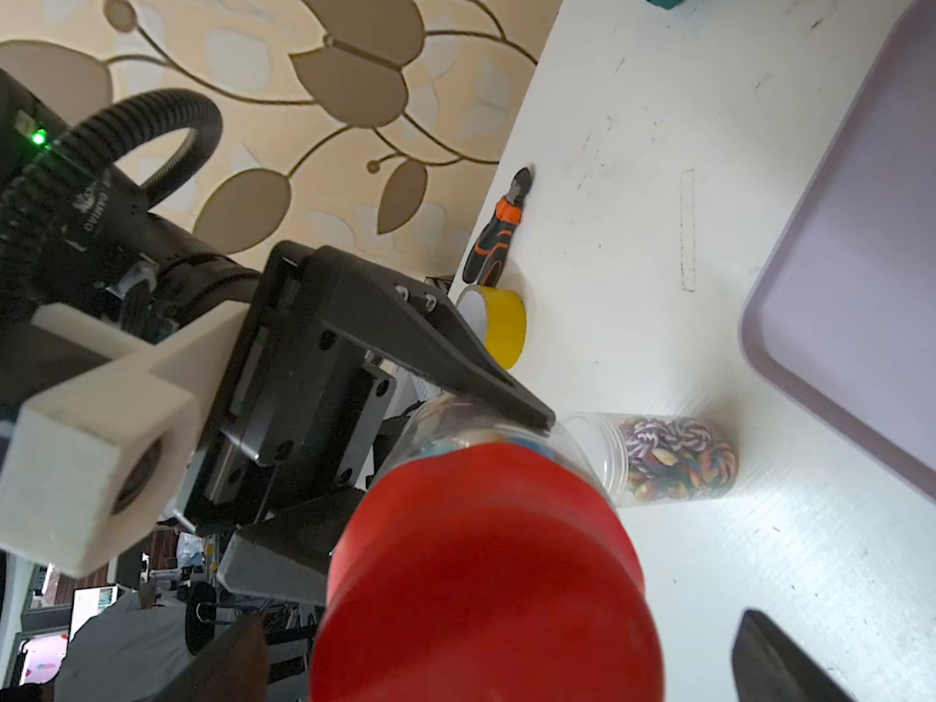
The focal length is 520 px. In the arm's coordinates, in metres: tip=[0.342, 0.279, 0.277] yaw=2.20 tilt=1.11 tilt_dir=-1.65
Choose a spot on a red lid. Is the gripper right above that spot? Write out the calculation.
Red lid: at (486, 681)
Where the gripper would land: (489, 648)
Gap right in the image ≈ 0.009 m
Gap up in the image ≈ -0.001 m
Image right, in the arm's axes = (cos(yaw), sin(yaw)) = (cos(2.20), sin(2.20)) = (-0.589, 0.808)
Image up, in the arm's axes = (-sin(yaw), cos(yaw)) = (-0.808, -0.589)
Move = gap right * image right + gap up * image up = 0.009 * (-0.589, 0.808) + (-0.001) * (-0.808, -0.589) = (-0.004, 0.008) m
New position = tip + move = (0.342, 0.279) + (-0.004, 0.008) = (0.338, 0.287) m
Length of the move = sqrt((-0.004)^2 + 0.008^2) = 0.009 m
Lined up (within 0.02 m)? 0.009 < 0.02, so yes
